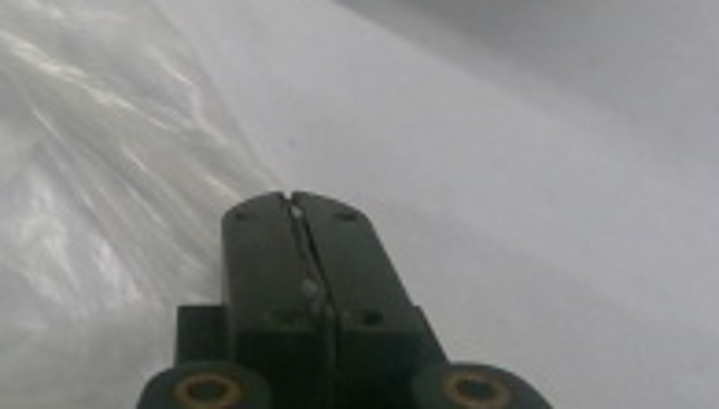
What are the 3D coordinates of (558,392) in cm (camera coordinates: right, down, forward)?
(2.6, 2.5, 11.3)

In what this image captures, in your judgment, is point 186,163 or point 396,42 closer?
point 186,163

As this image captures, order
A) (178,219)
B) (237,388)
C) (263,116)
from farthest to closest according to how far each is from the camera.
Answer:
(263,116) → (178,219) → (237,388)

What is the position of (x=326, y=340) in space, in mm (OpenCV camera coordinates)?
(-3, 13, 76)

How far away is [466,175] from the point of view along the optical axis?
0.396 feet

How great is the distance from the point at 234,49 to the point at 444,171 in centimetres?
3.7

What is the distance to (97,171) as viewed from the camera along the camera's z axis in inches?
3.85

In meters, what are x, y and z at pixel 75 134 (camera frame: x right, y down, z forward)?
(-0.037, -0.009, 0.100)

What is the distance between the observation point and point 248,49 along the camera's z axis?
0.408 feet

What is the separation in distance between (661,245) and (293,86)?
0.057 meters

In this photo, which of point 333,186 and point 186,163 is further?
point 333,186

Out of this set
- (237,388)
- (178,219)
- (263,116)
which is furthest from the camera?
(263,116)

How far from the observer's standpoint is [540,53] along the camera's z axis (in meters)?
0.127

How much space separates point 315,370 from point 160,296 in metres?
0.027

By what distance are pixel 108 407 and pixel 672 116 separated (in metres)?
0.089

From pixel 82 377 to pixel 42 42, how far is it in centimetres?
4.7

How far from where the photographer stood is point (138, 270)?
94mm

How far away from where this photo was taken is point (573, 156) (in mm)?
123

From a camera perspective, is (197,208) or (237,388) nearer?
(237,388)

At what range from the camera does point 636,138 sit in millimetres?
124

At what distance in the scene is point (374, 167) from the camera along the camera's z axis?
0.395 feet

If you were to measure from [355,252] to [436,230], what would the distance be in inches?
1.28

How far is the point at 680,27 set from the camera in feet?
0.425
